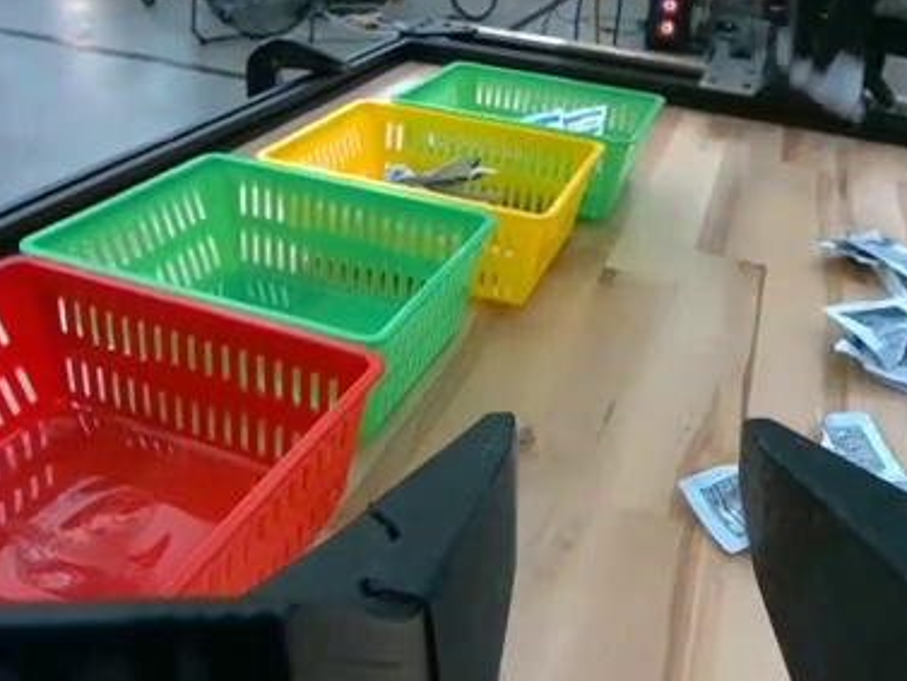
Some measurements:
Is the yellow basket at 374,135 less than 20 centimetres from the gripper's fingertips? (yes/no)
no

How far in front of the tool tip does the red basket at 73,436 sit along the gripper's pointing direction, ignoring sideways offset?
Something like 0.157 metres.

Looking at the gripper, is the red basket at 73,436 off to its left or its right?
That's left.

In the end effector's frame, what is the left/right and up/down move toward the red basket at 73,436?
Move the gripper 0.193 metres to the left and 0.086 metres down.

